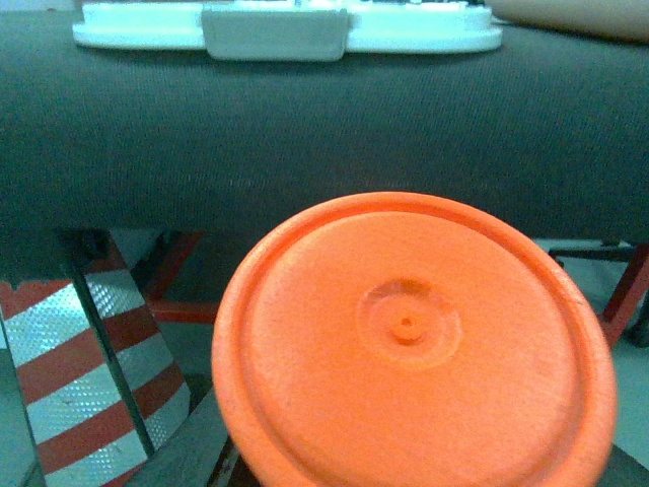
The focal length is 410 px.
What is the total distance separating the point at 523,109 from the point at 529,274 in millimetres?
132

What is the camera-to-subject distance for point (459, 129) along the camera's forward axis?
17.1cm

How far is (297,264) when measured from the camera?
65 mm

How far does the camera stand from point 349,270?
6.4cm

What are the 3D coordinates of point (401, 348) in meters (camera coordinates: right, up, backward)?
(0.010, -0.014, -0.061)

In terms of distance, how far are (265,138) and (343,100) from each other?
0.120 feet

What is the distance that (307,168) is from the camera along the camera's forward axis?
0.578 feet

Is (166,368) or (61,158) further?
(166,368)

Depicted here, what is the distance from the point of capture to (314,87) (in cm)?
17.2

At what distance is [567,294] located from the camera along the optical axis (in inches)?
2.50

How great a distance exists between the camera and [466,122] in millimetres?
171

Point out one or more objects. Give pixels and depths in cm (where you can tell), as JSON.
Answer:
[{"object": "round orange capacitor", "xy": [411, 336], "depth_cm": 6.1}, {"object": "pale pink box", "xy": [573, 15]}]

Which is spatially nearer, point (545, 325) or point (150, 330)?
point (545, 325)

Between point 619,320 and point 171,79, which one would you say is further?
point 619,320

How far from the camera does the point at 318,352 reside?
6.1cm

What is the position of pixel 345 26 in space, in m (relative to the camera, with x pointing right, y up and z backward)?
(0.005, 0.092, -0.165)

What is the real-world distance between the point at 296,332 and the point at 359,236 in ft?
0.060
